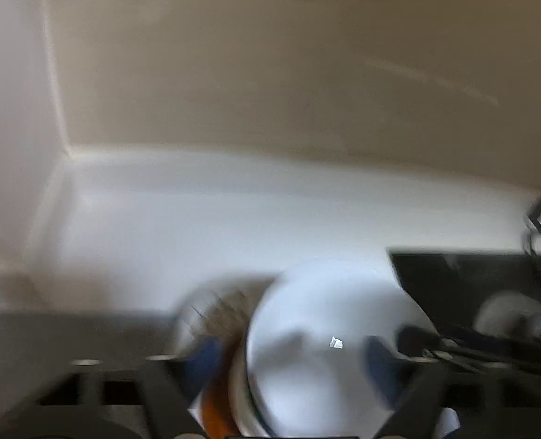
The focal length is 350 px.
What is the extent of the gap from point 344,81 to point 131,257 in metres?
0.27

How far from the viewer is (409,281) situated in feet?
1.13

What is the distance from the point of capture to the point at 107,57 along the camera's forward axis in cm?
27.3

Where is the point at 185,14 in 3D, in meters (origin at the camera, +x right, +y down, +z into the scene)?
(-0.076, -0.180, 0.256)

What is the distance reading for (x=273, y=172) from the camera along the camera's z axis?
38.2 centimetres

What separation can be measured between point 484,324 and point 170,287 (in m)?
0.33

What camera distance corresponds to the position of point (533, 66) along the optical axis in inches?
11.72

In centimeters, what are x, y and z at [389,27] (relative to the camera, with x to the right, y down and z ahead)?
(10.7, -18.7, 27.9)

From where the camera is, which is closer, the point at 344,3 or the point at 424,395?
the point at 424,395

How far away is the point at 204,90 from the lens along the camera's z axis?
1.037ft

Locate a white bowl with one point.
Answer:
(321, 320)

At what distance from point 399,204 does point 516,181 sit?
0.22 m

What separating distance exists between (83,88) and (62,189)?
0.354ft

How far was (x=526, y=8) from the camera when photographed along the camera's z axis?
0.24 meters

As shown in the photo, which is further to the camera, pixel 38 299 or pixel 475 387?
pixel 38 299

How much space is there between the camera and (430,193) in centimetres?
42.8

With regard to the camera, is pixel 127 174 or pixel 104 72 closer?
pixel 104 72

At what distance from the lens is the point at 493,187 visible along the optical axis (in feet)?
1.43
